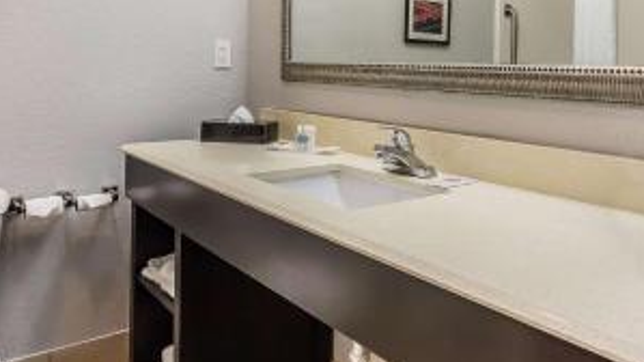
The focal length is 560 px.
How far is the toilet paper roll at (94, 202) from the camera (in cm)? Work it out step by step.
Edges: (76, 203), (113, 199)
True span ≈ 11.6 cm
Apparent span = √((113 − 76)² + (203 − 199)²) = 37 px
Distance = focal length × true span / apparent span = 560 × 11.6 / 37 = 175.6 cm
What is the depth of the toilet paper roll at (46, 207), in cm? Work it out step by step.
Edges: (24, 210), (64, 203)
True span ≈ 12.0 cm
Apparent span = √((64 − 24)² + (210 − 203)²) = 41 px
Distance = focal length × true span / apparent span = 560 × 12.0 / 41 = 163.9 cm
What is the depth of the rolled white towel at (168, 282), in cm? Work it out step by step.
Edges: (171, 261), (172, 298)
True span ≈ 10.7 cm
Apparent span = √((172 − 171)² + (298 − 261)²) = 37 px
Distance = focal length × true span / apparent span = 560 × 10.7 / 37 = 161.9 cm
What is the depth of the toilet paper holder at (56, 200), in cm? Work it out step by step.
Edges: (7, 209), (119, 197)
True span ≈ 35.1 cm
Apparent span = √((119 − 7)² + (209 − 197)²) = 113 px
Distance = focal length × true span / apparent span = 560 × 35.1 / 113 = 173.9 cm
